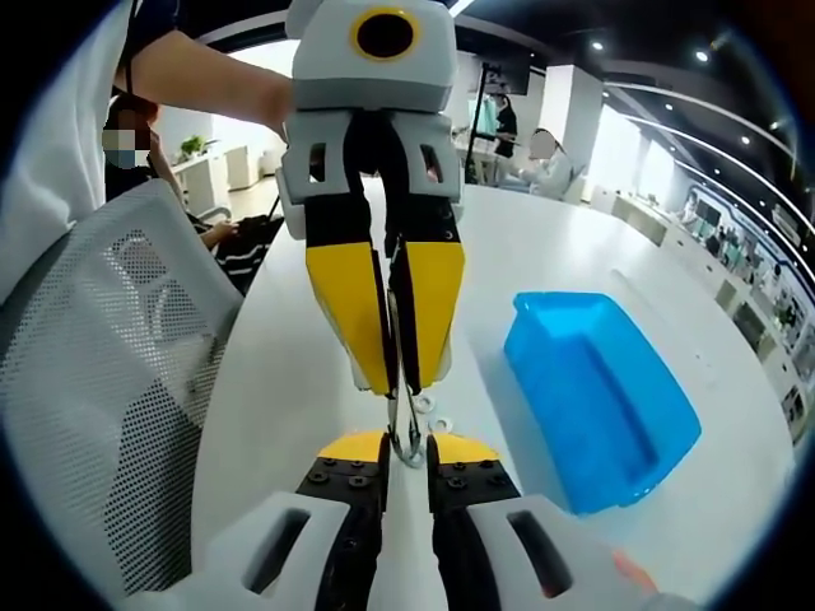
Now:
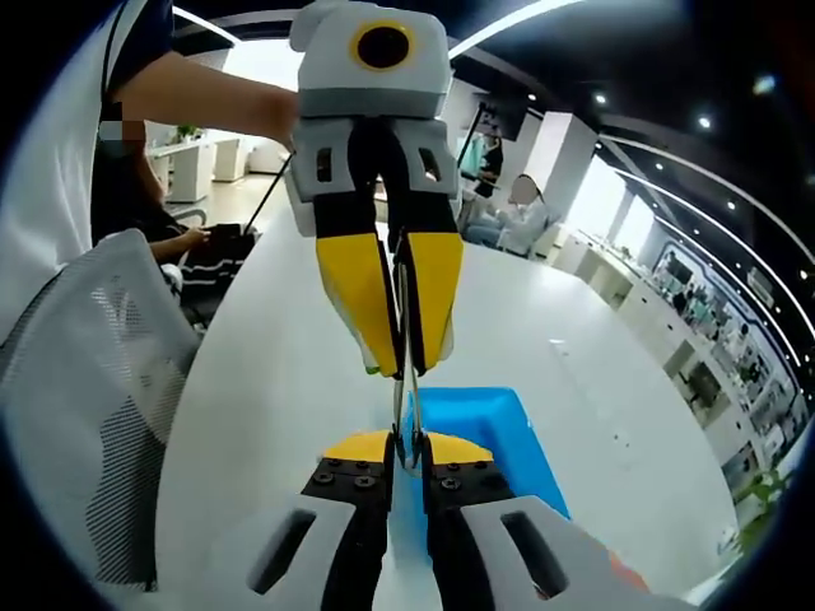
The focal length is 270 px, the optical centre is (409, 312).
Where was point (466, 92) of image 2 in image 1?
[468, 58]
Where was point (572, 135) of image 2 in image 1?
[578, 86]
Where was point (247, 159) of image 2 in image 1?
[259, 164]
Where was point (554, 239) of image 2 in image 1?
[581, 193]
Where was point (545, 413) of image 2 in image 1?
hidden
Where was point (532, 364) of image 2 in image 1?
[605, 288]
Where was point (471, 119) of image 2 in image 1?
[478, 81]
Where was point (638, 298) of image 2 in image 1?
[674, 241]
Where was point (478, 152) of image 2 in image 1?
[491, 111]
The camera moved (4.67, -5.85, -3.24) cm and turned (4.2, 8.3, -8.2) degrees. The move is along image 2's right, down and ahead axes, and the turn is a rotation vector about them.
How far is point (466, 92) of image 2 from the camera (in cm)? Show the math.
In image 1: (468, 58)
Lens distortion: too large to triangulate
Depth by eye: about 308.3 cm
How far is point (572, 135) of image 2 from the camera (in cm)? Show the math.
In image 1: (578, 86)
Lens distortion: too large to triangulate
Depth by eye: about 281.3 cm
